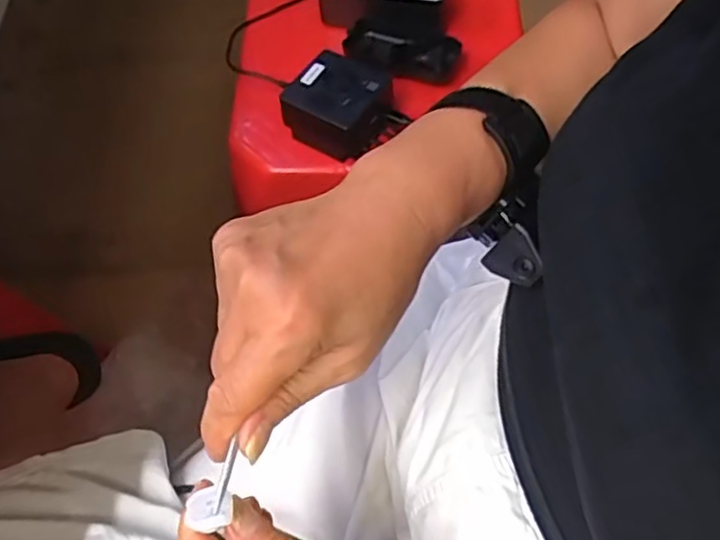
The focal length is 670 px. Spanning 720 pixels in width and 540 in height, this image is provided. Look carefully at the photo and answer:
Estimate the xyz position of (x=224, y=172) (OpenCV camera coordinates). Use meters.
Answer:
(-0.229, -0.165, 1.124)

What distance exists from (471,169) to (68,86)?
956mm

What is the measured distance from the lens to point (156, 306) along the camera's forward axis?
111.7 centimetres

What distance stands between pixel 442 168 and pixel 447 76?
36.3cm

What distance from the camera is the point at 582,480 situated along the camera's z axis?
0.257m

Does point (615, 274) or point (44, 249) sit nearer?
point (615, 274)

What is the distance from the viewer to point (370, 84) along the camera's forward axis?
1.933ft

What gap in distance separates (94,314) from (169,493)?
741mm

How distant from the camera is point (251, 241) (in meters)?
0.279

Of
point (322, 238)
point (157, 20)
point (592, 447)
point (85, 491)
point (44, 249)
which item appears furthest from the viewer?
point (157, 20)

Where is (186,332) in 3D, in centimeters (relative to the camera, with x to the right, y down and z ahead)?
(-23.9, 8.6, 91.3)

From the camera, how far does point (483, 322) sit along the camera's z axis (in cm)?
39.0

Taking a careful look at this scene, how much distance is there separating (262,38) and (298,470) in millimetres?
475

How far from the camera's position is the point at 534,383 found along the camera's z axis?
1.000 feet

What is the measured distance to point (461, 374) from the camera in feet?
1.206

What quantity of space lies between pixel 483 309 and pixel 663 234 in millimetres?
158

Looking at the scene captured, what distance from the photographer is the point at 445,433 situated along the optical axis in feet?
1.141

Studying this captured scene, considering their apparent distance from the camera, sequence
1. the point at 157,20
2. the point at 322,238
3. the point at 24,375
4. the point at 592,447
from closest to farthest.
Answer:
1. the point at 592,447
2. the point at 322,238
3. the point at 24,375
4. the point at 157,20

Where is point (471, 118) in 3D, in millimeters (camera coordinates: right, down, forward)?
(55, -75, 331)

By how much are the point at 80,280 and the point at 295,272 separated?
922 millimetres

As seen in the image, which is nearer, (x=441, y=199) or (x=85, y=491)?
(x=441, y=199)

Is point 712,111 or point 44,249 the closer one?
point 712,111

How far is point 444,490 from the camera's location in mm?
333
